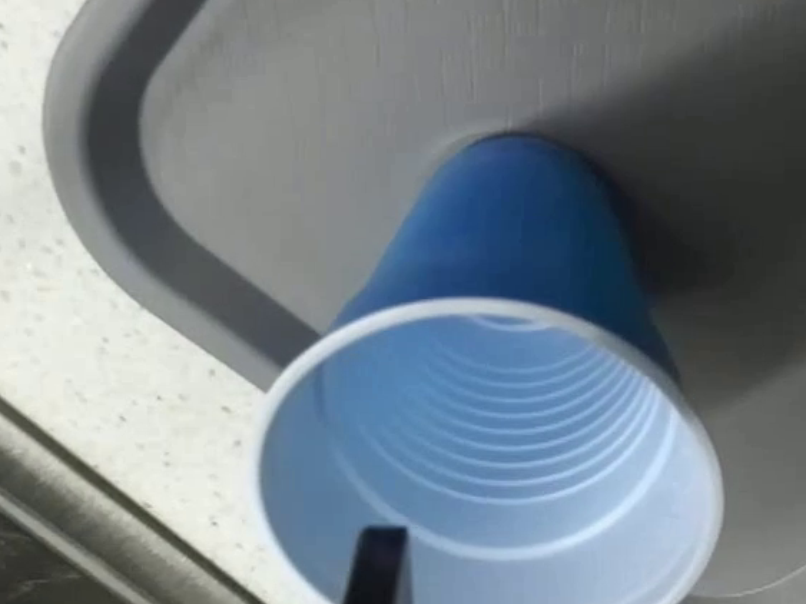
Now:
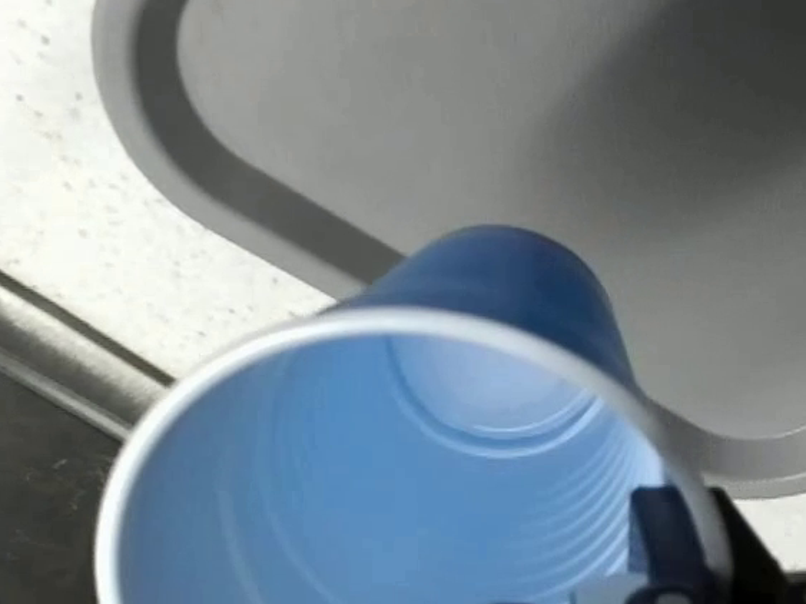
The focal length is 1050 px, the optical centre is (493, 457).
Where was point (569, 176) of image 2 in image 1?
hidden
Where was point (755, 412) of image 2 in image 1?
[709, 567]
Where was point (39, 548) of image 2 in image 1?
out of view
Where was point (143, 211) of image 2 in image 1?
[77, 278]
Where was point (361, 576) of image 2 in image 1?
out of view
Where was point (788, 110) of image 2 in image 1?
[781, 263]
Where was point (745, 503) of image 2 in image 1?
out of view
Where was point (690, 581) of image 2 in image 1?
on the gripper
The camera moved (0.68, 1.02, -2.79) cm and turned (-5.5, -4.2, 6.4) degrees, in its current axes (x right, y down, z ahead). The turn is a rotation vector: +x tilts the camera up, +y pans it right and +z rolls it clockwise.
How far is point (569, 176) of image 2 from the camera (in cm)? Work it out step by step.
Match in image 1: hidden, so can't triangulate
Depth by eye ≈ 32.0 cm
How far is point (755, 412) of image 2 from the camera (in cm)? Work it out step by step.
Match in image 1: (709, 567)
Lens distortion: small
Corrected for the turn = (709, 567) rotated by (5.5, 4.2, -6.4) degrees = (795, 438)
Shift in x = 795 − 755 = 40 px
Pixels from centre = 795 − 493 = 302 px
Depth = (focal length × move right − pixels from centre × move ahead) ÷ shift = (1050 × 0.68 − 302 × (-2.79)) ÷ 40 = (714 − (-842.58)) ÷ 40 = 1556.58 ÷ 40 = 38.9 cm
